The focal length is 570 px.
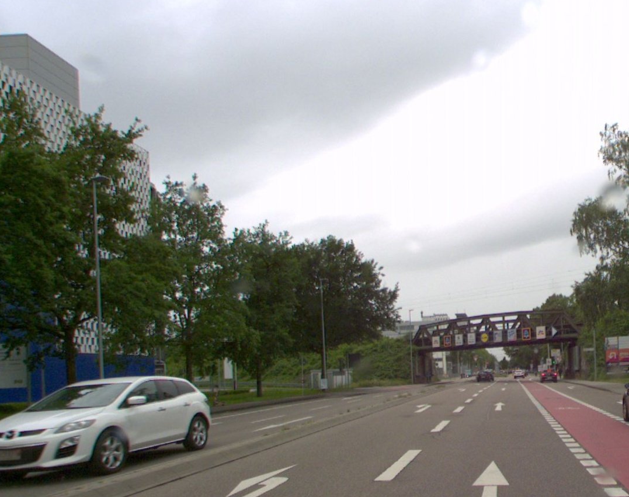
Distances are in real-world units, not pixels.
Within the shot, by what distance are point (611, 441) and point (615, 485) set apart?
14.0ft

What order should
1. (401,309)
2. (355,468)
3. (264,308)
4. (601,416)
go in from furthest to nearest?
1. (401,309)
2. (264,308)
3. (601,416)
4. (355,468)

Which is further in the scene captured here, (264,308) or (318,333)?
(318,333)

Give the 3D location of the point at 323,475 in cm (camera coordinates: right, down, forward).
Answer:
(8, 327, 831)

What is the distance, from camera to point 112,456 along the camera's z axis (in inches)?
415

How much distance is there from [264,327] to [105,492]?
42.2 m

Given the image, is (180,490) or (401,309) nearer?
(180,490)

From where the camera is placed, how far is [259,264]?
160ft

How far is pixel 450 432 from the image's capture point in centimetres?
1268

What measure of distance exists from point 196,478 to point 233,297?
35.3m

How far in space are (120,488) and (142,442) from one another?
3.34 metres

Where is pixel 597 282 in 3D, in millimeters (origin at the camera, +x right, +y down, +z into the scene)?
(17944, 1669, 33724)

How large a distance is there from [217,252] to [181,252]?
6.73 feet

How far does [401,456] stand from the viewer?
31.5 feet

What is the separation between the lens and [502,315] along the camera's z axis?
230ft

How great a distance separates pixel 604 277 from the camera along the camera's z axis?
3765 cm

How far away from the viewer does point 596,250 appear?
38713mm

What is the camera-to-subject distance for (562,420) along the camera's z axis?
1414 cm

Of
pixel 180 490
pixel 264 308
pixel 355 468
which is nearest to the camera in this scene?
pixel 180 490

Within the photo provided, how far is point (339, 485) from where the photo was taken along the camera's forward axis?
24.7ft

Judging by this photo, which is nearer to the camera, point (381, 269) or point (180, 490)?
point (180, 490)

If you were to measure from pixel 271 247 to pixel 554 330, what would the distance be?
35.4m

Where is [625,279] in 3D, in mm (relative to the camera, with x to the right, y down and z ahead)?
(18964, 1361, 32064)
